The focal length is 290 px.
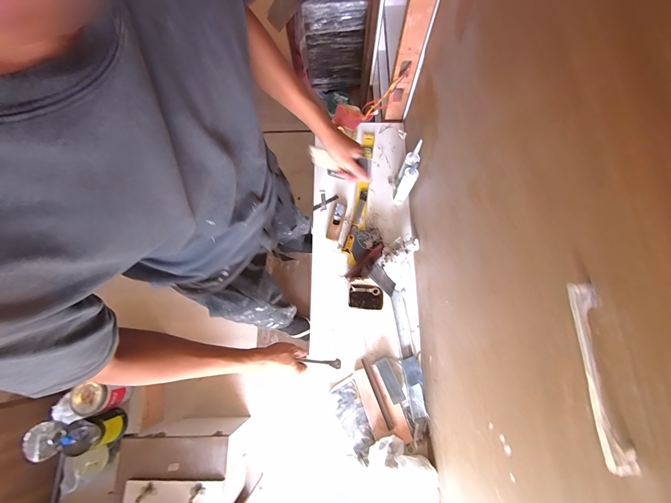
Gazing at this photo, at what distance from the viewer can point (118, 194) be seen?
222 millimetres

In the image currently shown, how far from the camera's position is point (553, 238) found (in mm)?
400

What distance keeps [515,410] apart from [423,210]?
66.0cm

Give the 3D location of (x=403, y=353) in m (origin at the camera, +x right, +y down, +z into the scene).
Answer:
(0.240, 0.362, 1.019)

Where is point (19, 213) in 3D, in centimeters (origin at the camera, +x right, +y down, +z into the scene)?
(-19.6, -2.3, 17.9)

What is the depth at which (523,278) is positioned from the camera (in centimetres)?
46.2

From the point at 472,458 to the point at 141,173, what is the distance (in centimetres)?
81.1

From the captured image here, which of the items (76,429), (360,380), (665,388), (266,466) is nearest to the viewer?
(665,388)

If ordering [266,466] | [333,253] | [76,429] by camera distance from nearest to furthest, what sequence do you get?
[333,253] < [76,429] < [266,466]

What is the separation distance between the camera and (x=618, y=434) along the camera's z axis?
0.305m

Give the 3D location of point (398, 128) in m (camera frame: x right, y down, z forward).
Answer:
(0.272, -0.536, 1.253)

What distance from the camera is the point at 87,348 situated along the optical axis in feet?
0.981

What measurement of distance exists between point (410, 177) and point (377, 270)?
13.52 inches

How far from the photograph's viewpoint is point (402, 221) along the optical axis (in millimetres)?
1179

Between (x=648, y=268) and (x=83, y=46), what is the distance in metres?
0.482

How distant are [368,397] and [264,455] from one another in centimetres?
96.9

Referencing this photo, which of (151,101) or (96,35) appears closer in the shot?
(96,35)

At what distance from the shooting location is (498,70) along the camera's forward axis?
0.532 m

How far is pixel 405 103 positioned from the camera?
1194 millimetres

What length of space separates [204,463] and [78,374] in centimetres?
115.8

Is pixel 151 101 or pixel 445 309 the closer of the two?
pixel 151 101

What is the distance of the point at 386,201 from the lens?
47.56 inches

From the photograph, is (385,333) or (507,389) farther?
(385,333)
